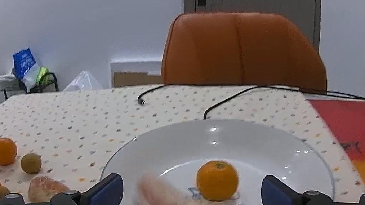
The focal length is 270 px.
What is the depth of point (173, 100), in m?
0.503
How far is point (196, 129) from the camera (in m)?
0.317
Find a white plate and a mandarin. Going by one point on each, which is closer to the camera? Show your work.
White plate: at (291, 150), depth ≈ 27.1 cm
Mandarin: at (216, 180), depth ≈ 23.8 cm
Compare the depths: 23.8 < 27.1
Closer to the camera: mandarin
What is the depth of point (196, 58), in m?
0.654
